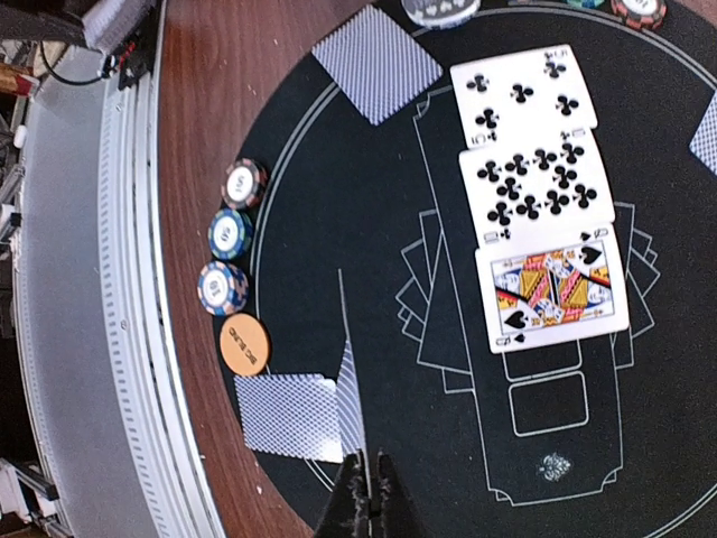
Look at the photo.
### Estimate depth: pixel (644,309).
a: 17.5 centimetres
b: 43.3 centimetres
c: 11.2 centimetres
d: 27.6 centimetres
a

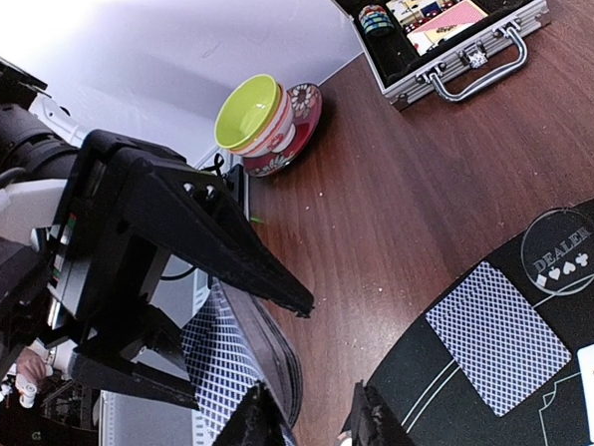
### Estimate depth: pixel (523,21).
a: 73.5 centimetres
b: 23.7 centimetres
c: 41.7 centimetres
b

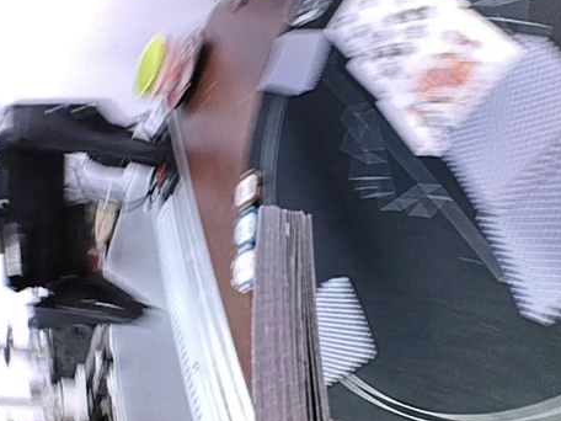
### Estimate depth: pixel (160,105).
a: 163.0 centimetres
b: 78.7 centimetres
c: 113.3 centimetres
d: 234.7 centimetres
b

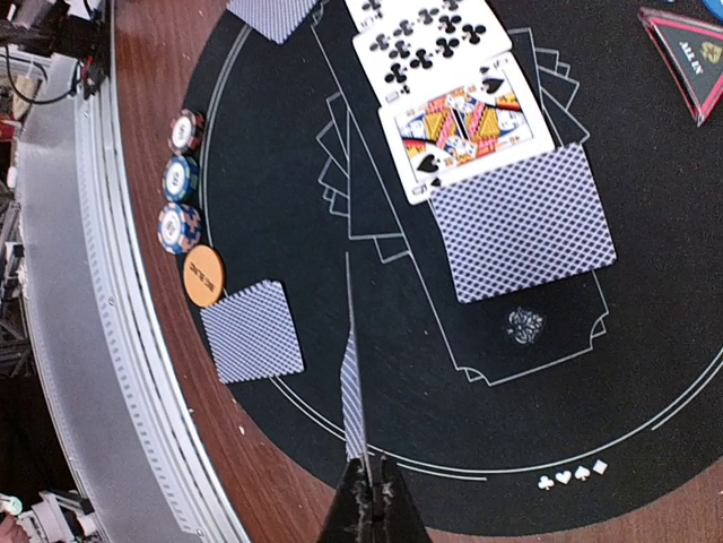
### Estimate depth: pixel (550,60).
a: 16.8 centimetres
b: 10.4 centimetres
a

